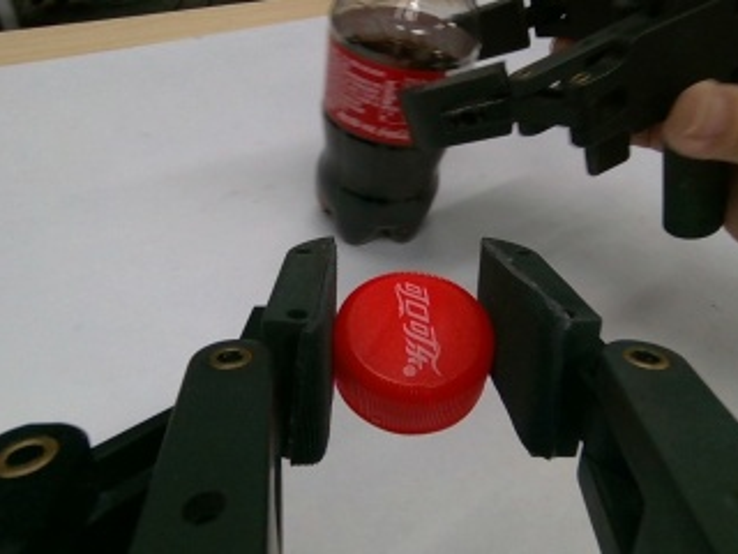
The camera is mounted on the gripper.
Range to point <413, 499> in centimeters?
About 17.9 cm.

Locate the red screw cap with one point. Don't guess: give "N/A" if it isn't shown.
<411, 352>

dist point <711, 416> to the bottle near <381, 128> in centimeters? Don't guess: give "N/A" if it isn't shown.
About 16.8 cm.

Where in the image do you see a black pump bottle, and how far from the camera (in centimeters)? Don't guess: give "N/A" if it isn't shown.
N/A

